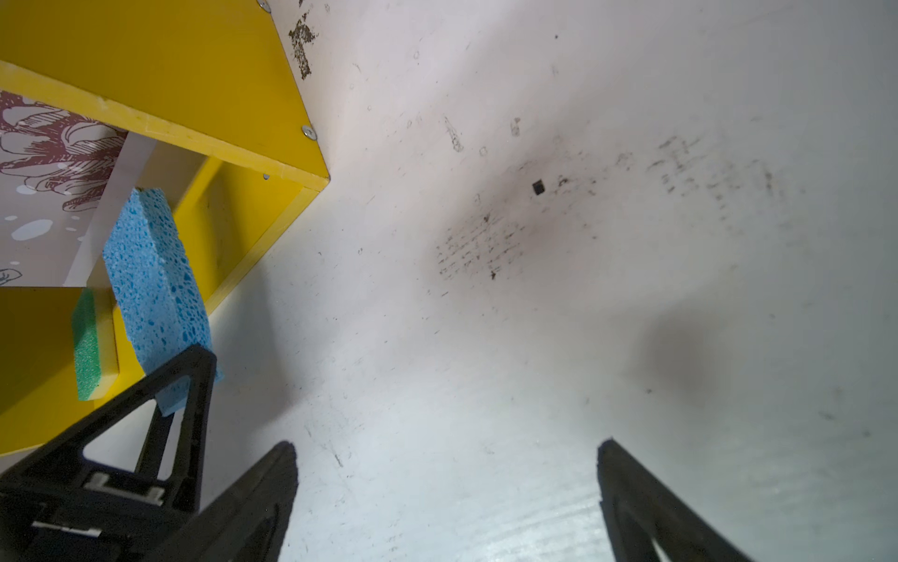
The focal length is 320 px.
In the gripper frame, what is the left/right and up/down move toward the blue sponge at (x=151, y=274)? -> The end effector points straight at the blue sponge at (x=151, y=274) after shifting 6.9 inches to the left and 0.1 inches up.
I need the approach-axis distance from the fingertips to the blue sponge at (x=151, y=274). -> The approach-axis offset between the TCP and the blue sponge at (x=151, y=274) is 4.3 inches.
